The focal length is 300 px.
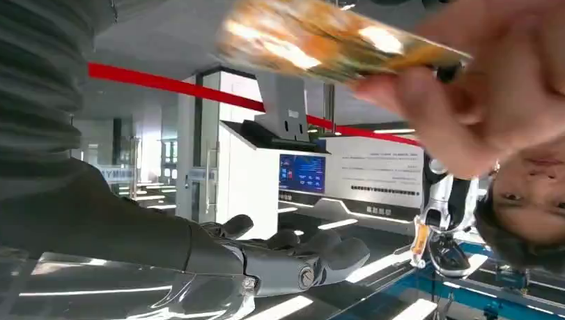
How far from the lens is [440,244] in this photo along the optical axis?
1.792 metres

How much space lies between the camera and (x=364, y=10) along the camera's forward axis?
6.972 ft

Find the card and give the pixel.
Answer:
(324, 36)

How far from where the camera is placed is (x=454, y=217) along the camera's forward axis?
5.255 ft

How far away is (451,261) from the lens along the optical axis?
5.606ft
